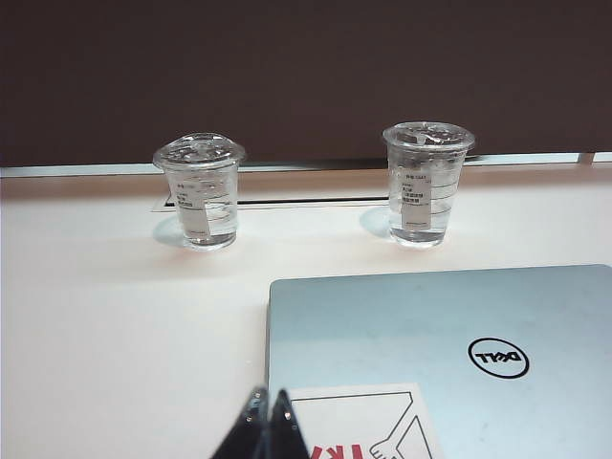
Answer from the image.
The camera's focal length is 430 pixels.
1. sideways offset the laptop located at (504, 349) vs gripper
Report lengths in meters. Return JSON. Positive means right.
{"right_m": 0.147}
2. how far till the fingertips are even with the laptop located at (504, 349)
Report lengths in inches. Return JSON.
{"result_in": 6.9}
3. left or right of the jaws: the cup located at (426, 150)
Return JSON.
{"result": "right"}
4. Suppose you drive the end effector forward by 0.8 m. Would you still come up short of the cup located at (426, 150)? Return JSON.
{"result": false}
